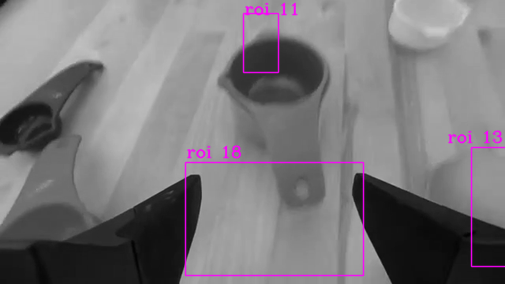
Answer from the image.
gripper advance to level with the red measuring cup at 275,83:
14.7cm
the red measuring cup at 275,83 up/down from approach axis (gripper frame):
up: 2.8cm
